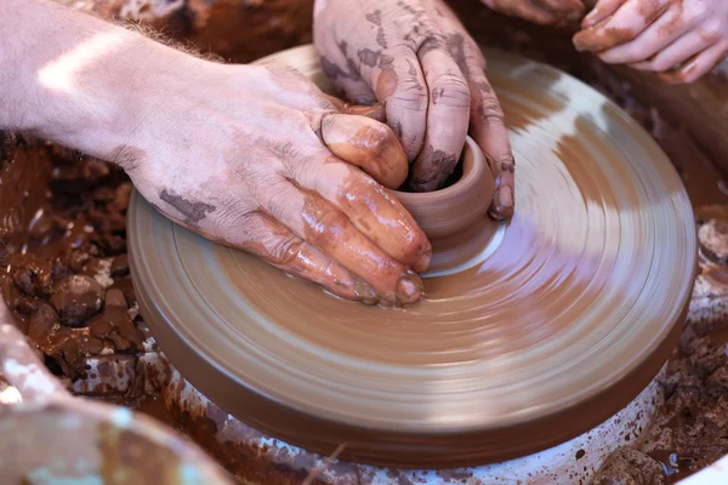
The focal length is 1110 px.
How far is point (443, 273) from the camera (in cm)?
65.4
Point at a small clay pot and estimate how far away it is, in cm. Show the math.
Position in the image: (454, 198)
Endpoints: (420, 227), (489, 166)
Size in pixels = sqrt((489 - 420)^2 + (227 - 166)^2) = 92 px
Physical size ≈ 5.3 cm
Distance = focal length * physical size / size in pixels = 1110 * 5.3 / 92 = 63.9 cm
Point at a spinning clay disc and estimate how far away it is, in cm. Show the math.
Position in the image: (477, 313)
Endpoints: (181, 371), (690, 235)
Size in pixels = sqrt((690 - 181)^2 + (371 - 235)^2) = 527 px
Physical size ≈ 30.0 cm
Distance = focal length * physical size / size in pixels = 1110 * 30.0 / 527 = 63.2 cm
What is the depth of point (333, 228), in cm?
61.1
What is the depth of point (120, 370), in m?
0.715
